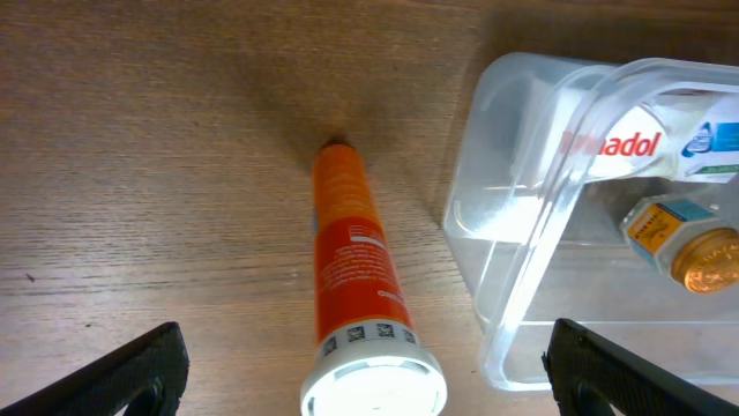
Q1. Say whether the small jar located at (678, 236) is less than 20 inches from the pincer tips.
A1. yep

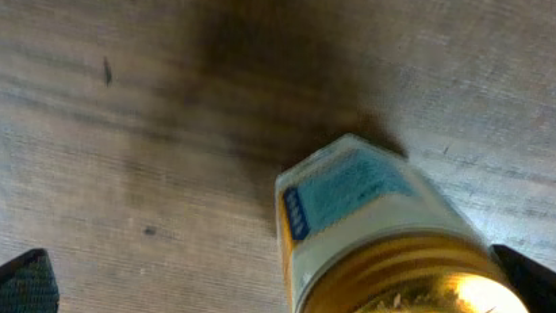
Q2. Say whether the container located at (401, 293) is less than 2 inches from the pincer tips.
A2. yep

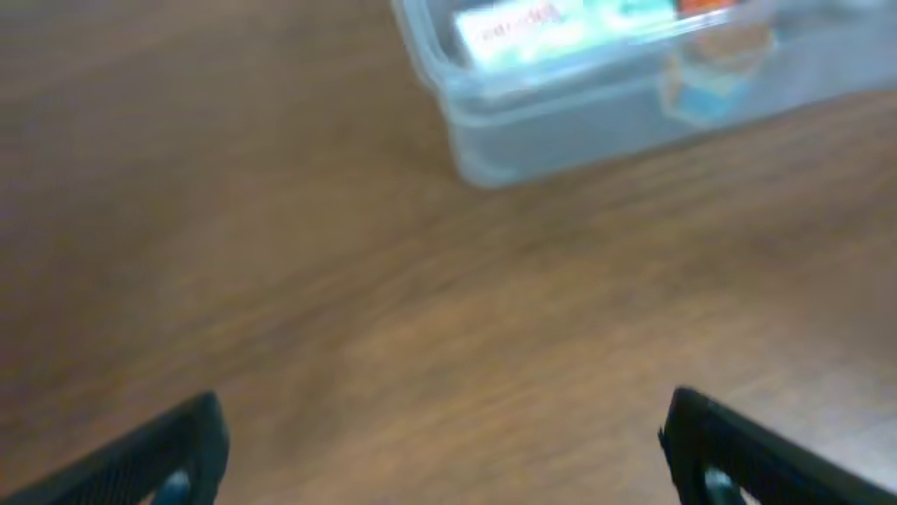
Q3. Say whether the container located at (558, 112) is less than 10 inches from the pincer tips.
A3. yep

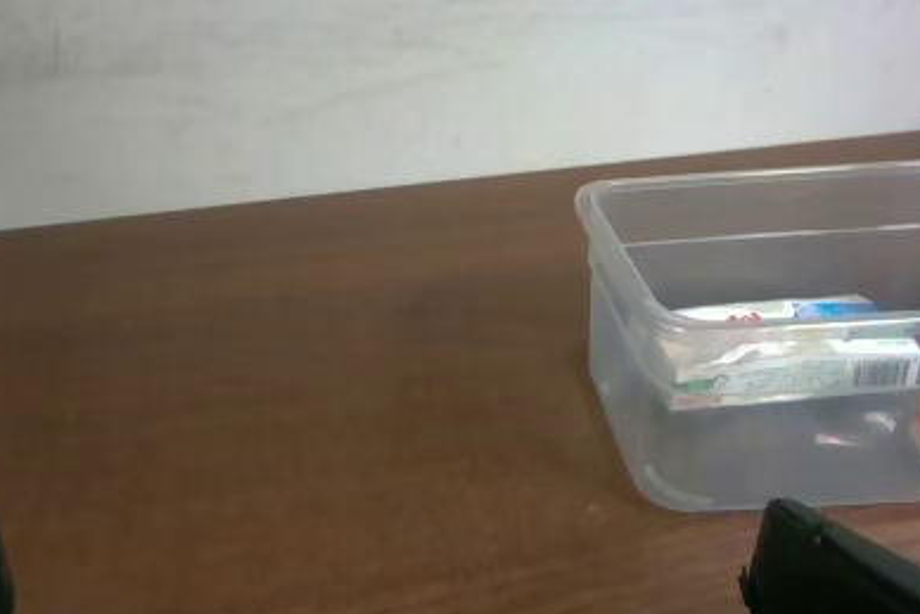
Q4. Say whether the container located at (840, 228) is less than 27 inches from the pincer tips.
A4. yep

